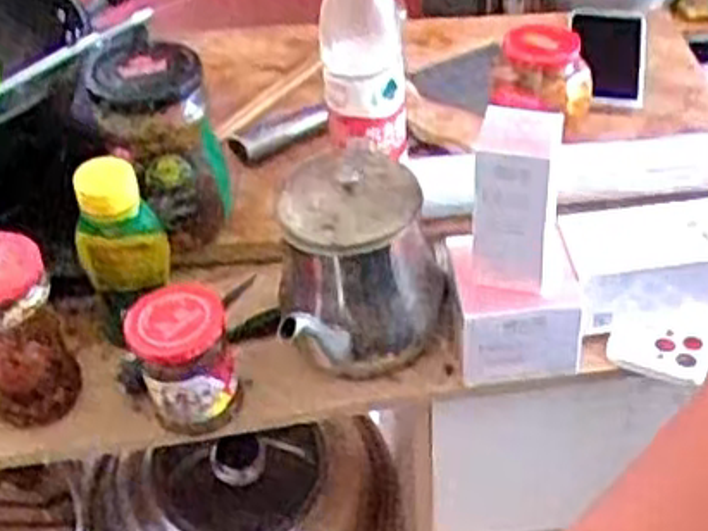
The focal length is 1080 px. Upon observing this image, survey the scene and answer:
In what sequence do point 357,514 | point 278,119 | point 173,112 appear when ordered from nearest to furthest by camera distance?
point 173,112
point 278,119
point 357,514

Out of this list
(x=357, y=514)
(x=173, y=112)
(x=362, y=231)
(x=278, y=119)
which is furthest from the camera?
(x=357, y=514)

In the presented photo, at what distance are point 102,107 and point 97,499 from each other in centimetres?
50.4

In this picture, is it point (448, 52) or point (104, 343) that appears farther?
point (448, 52)

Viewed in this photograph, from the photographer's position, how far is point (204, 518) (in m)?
1.275

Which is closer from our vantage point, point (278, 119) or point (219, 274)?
point (219, 274)

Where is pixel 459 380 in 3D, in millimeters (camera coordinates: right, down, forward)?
(81, 88, 831)

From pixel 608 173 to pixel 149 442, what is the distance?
1.486 feet

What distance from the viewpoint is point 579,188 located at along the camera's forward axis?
3.078 ft

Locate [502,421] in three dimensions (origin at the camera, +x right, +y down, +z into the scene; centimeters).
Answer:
(13.1, 13.7, 94.6)

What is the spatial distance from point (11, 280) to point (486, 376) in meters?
0.352

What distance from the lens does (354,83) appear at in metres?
0.951

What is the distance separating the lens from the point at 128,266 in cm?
84.7

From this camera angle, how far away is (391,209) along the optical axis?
780mm

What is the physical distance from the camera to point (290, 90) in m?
1.290

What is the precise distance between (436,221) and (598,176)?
0.150 metres

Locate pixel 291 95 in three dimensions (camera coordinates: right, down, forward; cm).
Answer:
(-7.3, -20.2, 128.7)

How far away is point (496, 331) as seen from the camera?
2.601 feet

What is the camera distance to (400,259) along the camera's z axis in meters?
0.784

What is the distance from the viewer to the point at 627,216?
85.2 cm

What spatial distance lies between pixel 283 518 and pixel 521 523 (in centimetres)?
36.9

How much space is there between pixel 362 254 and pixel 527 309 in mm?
129

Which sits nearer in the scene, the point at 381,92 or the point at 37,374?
the point at 37,374
